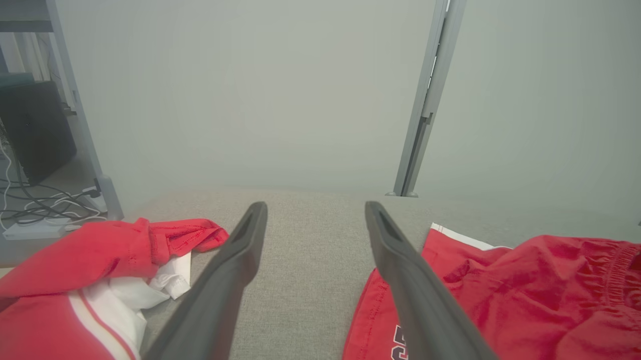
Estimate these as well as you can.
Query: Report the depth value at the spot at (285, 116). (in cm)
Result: Somewhere near 70.7 centimeters.
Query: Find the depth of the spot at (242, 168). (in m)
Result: That's 0.769 meters.
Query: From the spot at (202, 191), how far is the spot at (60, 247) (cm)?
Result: Approximately 25.7 centimeters.
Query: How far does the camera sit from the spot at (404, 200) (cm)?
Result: It's about 49.3 centimeters away.
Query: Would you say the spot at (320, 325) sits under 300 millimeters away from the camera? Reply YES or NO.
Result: YES
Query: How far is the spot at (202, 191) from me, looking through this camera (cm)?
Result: 47.2 centimeters.
